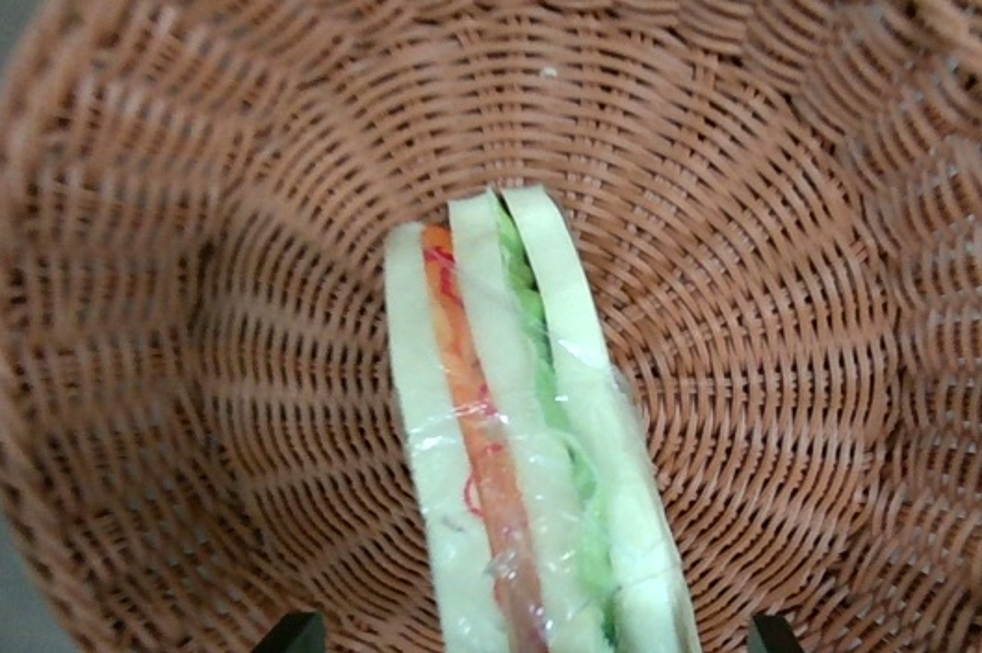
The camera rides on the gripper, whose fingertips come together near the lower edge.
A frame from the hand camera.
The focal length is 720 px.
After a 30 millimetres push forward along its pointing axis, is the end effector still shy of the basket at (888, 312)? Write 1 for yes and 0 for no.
1
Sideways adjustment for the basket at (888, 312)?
99 millimetres to the right
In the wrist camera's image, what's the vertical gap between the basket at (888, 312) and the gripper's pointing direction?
68 millimetres up
